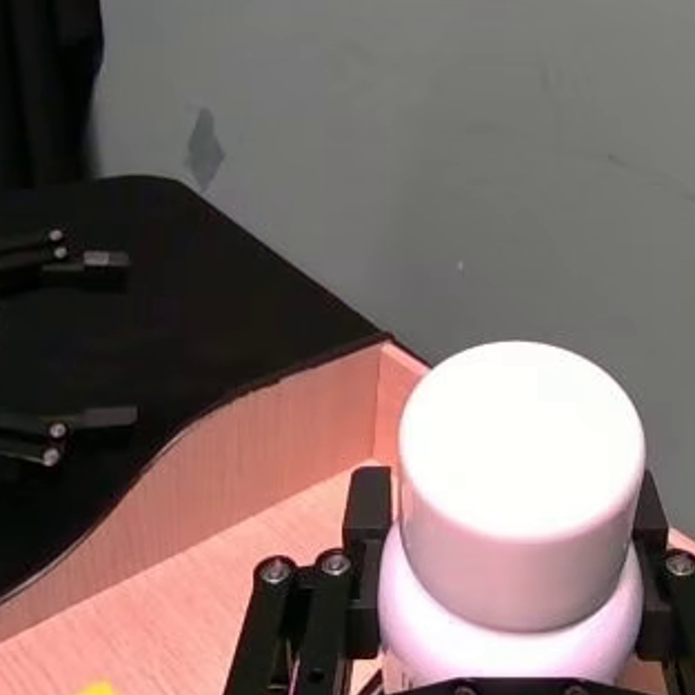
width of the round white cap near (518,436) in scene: 32 mm
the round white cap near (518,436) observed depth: 123 mm
